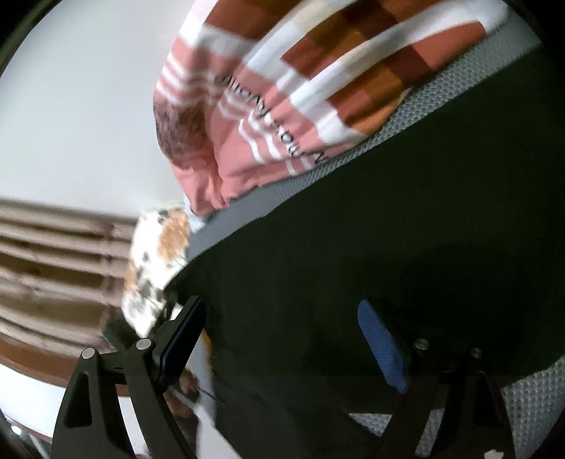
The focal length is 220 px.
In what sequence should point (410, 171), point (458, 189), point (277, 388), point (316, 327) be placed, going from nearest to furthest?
point (458, 189) → point (410, 171) → point (316, 327) → point (277, 388)

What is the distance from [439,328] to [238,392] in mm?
263

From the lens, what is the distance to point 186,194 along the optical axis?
40.4 centimetres

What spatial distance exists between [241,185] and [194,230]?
0.30 m

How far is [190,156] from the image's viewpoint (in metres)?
0.31

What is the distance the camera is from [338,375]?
130 mm

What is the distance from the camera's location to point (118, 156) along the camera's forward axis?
447mm

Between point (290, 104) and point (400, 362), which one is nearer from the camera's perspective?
point (400, 362)

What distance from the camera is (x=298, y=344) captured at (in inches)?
6.59

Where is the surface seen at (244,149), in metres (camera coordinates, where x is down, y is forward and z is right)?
(-0.101, 0.229, -0.041)

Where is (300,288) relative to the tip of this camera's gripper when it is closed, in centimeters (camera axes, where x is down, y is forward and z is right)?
(0.4, 4.9, 1.5)

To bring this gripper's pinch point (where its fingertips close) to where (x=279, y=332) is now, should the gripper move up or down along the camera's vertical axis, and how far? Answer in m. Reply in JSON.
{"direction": "down", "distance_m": 0.049}

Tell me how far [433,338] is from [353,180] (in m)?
0.12

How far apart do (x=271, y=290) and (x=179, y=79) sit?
229 millimetres

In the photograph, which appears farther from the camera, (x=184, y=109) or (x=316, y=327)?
(x=184, y=109)

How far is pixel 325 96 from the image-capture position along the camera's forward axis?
141 mm

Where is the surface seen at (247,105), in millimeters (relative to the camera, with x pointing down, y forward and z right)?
(-128, 178, -32)

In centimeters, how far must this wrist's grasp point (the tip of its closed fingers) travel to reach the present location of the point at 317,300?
4.3

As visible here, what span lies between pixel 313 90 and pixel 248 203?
20.5cm

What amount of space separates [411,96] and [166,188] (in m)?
0.72

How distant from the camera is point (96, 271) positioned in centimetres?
74.2

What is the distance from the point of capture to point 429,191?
0.342 feet

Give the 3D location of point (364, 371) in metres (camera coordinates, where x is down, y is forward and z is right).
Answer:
(0.085, 0.114, 0.054)

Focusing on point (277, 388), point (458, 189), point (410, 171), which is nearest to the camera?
point (458, 189)

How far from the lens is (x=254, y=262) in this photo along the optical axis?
9.55 inches

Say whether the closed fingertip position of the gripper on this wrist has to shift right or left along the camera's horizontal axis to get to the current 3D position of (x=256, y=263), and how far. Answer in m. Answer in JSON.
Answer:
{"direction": "left", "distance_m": 0.029}

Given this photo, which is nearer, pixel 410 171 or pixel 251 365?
pixel 410 171
